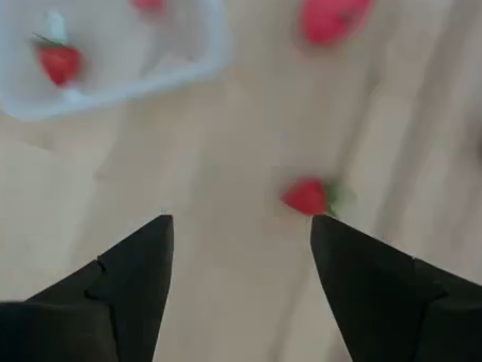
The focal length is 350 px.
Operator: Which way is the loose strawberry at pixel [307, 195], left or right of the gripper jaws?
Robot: right
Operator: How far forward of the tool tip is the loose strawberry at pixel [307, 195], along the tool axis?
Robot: 16.4 centimeters
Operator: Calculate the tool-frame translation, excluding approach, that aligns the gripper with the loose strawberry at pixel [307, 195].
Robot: right by 6.6 centimeters; down by 5.9 centimeters
